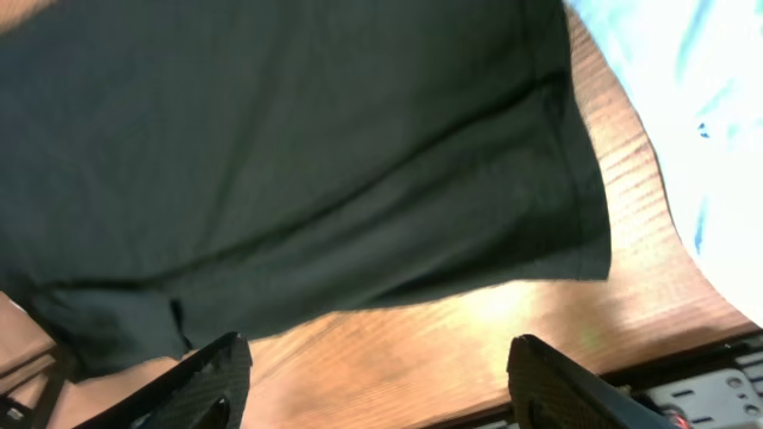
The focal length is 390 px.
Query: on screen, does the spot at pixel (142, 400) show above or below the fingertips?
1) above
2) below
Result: 2
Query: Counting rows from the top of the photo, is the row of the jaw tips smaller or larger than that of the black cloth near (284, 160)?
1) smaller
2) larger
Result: 2
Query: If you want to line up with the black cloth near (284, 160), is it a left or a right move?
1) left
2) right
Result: 1
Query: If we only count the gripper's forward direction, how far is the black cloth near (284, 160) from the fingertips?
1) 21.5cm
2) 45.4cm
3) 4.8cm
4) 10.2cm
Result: 1
